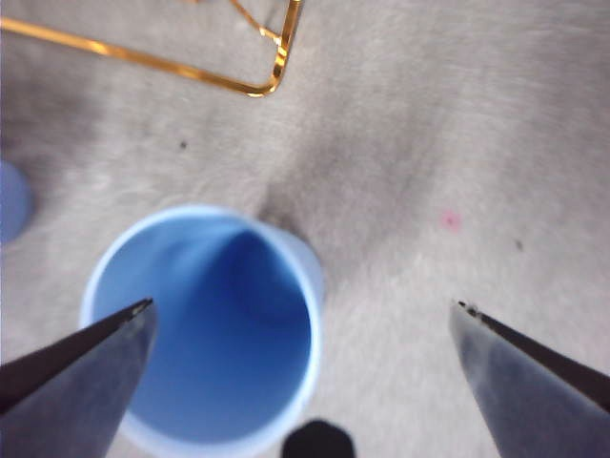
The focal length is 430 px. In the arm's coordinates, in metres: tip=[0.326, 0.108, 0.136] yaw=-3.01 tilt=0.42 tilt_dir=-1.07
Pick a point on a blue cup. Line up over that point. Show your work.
Blue cup: at (233, 283)
Spot straight below the gripper: (346, 283)
Error right in the image ≈ -0.066 m
Error up in the image ≈ -0.001 m
Image right, in the arm's axes = (cos(yaw), sin(yaw)) = (cos(-3.01), sin(-3.01)) = (-0.991, -0.131)
Image up, in the arm's axes = (-sin(yaw), cos(yaw)) = (0.131, -0.991)
Move = error right × image right + error up × image up = -0.066 × (-0.991, -0.131) + (-0.001) × (0.131, -0.991) = (0.065, 0.010) m
New position = tip + move = (0.326, 0.108) + (0.065, 0.010) = (0.391, 0.118) m
Distance to move = √(0.065² + 0.010²) = 0.066 m
Lined up before the move (within 0.02 m)? 0.066 ≥ 0.02, so no
